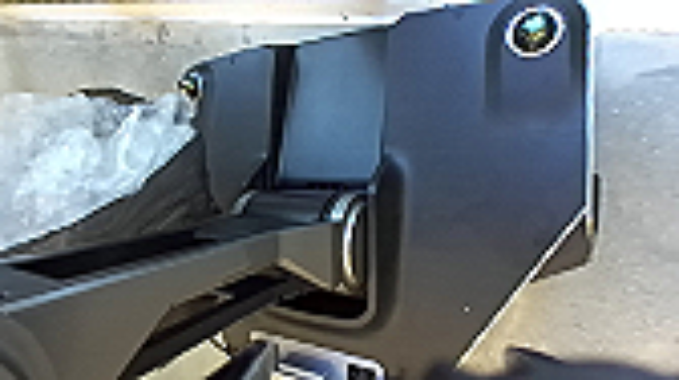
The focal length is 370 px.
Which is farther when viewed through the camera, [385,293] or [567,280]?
[567,280]

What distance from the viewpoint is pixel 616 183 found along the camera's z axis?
0.597 meters

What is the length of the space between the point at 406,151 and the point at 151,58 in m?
0.981

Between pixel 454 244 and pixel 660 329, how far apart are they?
44.7 centimetres

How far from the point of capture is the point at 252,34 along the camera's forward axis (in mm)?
933

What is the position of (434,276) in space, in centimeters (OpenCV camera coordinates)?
(11.0, 10.0, 42.0)

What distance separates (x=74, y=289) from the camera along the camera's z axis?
0.171 metres

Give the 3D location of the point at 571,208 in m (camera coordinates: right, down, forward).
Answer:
(0.238, 0.019, 0.372)

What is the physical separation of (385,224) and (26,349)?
0.333 m

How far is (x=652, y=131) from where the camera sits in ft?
1.885

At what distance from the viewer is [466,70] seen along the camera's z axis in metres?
0.426

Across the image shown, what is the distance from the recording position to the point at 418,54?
0.450 m

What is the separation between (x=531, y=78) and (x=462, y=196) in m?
0.147

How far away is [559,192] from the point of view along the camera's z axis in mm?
379

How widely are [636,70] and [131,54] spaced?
1.265 meters

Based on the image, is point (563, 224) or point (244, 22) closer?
point (563, 224)

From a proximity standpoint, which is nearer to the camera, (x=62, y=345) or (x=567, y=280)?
(x=62, y=345)

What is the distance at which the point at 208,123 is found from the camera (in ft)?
2.005

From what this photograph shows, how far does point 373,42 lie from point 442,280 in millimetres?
353

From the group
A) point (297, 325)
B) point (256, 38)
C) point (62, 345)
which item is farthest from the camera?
point (256, 38)

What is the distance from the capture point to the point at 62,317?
0.164m

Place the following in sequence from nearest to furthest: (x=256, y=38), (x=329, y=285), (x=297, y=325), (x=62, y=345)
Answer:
1. (x=62, y=345)
2. (x=329, y=285)
3. (x=297, y=325)
4. (x=256, y=38)

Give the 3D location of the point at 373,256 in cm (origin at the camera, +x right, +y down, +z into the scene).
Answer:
(4.1, 7.7, 42.1)
